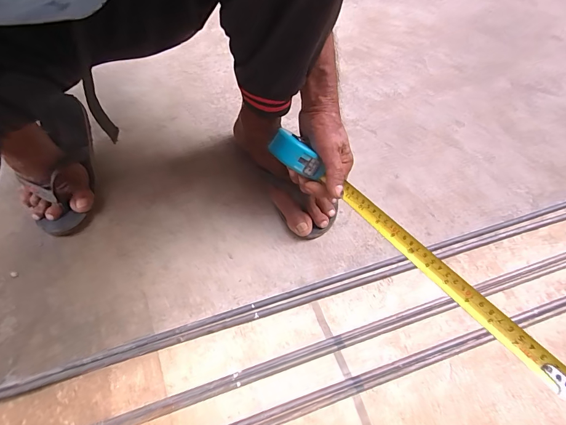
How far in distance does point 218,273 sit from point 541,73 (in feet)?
2.473

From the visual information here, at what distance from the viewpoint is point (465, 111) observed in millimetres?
652

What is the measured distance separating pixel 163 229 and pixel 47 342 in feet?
0.702

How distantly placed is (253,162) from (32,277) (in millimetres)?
384

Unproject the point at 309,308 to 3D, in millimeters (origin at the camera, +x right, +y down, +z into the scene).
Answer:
(36, 134, 480)

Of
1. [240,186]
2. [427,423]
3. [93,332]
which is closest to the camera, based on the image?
[427,423]

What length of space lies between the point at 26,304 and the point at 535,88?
974 mm

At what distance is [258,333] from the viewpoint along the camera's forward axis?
0.467 metres

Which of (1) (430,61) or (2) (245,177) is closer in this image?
(2) (245,177)

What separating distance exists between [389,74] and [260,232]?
17.16 inches

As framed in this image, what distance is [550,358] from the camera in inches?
11.25

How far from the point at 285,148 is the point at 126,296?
1.018 feet

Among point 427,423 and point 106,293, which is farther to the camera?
point 106,293

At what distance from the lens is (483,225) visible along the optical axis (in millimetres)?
532

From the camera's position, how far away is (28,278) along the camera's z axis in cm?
52.1

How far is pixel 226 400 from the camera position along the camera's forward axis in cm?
42.6

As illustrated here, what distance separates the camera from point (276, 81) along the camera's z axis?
37.2 centimetres

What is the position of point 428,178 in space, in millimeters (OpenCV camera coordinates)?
(246, -58, 583)

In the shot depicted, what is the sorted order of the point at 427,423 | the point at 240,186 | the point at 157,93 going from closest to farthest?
the point at 427,423 → the point at 240,186 → the point at 157,93

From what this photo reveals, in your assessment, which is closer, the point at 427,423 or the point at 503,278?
the point at 427,423

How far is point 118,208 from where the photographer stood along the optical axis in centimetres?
56.5

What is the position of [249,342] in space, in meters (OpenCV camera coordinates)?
(-0.045, 0.173, 0.460)

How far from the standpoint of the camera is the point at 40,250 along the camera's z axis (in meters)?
0.540
